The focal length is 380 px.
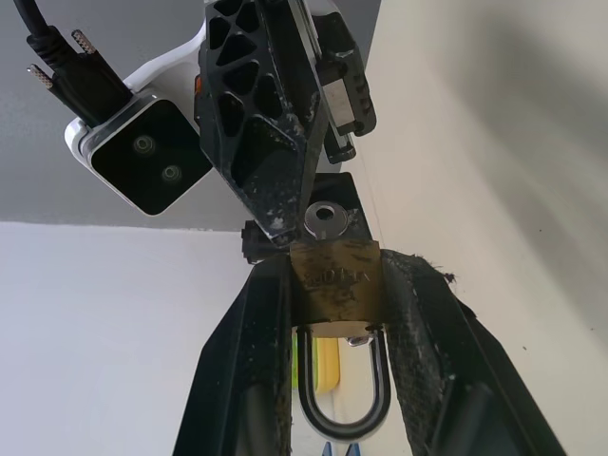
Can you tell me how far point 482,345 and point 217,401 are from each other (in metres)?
0.04

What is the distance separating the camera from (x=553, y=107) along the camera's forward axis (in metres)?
0.19

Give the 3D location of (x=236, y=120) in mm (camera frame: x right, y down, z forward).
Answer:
(-17, -27, 93)

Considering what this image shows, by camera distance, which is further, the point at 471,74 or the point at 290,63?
the point at 471,74

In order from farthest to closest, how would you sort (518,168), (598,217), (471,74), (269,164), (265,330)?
(471,74), (518,168), (598,217), (269,164), (265,330)

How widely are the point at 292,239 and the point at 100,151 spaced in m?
0.10

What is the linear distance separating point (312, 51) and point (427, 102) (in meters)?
0.28

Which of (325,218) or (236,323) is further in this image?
(325,218)

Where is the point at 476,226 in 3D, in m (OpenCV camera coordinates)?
(0.118, -0.002, 0.254)

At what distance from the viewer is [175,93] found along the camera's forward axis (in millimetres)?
145

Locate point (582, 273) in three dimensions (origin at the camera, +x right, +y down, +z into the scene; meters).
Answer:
(0.128, 0.020, 0.169)

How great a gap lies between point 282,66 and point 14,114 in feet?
2.43

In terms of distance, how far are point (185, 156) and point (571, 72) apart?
7.43 inches

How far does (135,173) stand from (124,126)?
1.8 cm

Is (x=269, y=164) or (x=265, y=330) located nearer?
(x=265, y=330)

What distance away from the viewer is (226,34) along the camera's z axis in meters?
0.10

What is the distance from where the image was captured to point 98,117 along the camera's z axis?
150mm

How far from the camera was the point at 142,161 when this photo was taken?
149 mm

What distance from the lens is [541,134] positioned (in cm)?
19.9

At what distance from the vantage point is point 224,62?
99 mm

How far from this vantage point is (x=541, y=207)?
196 mm

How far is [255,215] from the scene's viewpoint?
3.60 inches

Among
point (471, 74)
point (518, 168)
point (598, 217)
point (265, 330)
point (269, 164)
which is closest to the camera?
point (265, 330)
